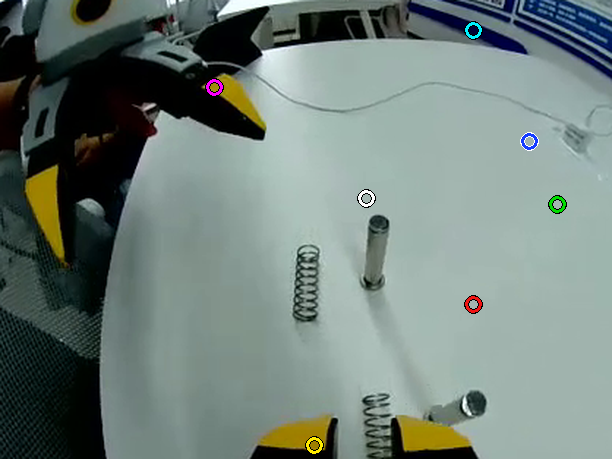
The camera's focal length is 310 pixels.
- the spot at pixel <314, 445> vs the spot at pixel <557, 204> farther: the spot at pixel <557, 204>
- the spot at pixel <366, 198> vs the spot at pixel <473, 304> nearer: the spot at pixel <473, 304>
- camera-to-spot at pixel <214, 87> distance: 15 cm
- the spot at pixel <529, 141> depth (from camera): 32 cm
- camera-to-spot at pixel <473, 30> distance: 234 cm
